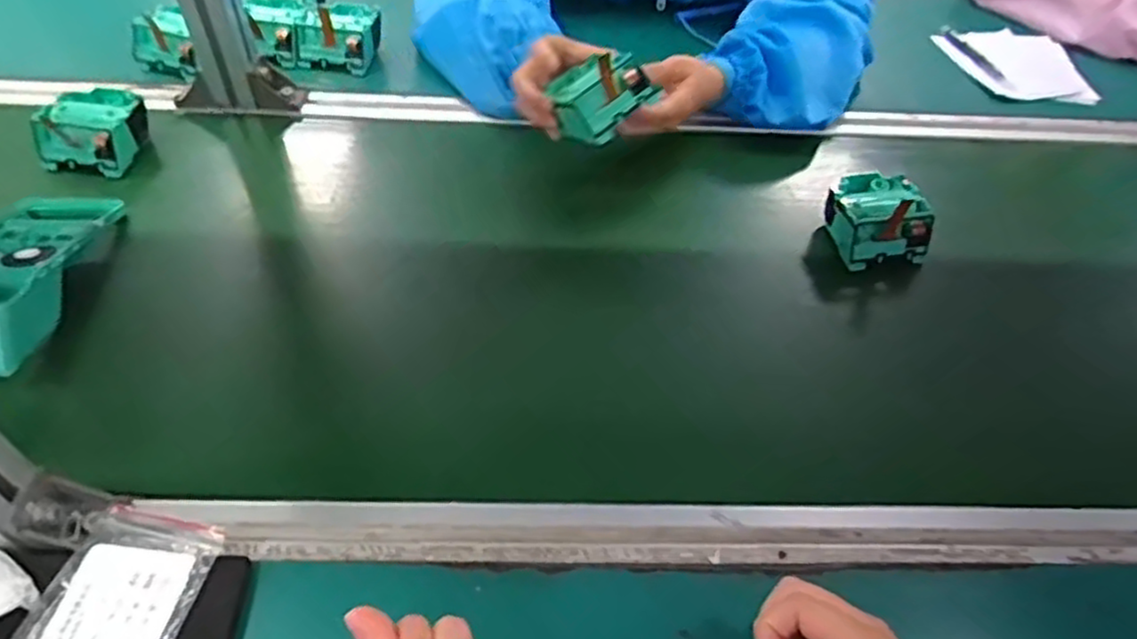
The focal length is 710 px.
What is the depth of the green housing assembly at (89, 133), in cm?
64.0
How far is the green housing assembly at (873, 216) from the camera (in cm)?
60.6
